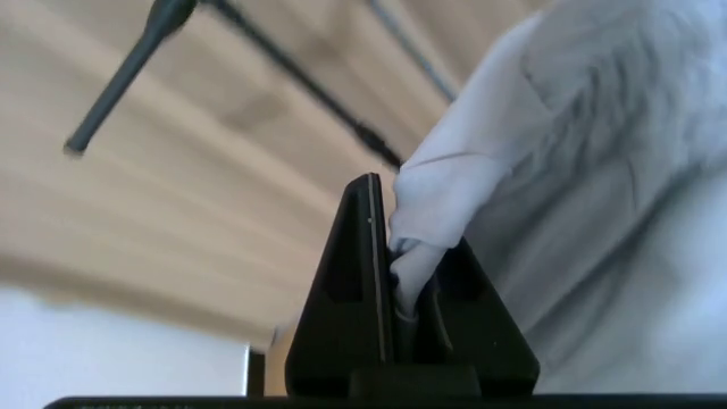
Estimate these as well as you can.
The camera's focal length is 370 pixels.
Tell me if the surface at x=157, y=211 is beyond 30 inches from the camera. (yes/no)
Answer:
Yes.
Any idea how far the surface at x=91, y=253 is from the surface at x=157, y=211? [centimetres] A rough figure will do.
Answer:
31 centimetres.
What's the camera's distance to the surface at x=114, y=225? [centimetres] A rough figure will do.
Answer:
99 centimetres.
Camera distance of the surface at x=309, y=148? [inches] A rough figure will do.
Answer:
34 inches.
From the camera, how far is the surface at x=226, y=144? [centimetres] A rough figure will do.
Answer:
83 centimetres.
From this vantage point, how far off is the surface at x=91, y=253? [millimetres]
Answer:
1079 millimetres.
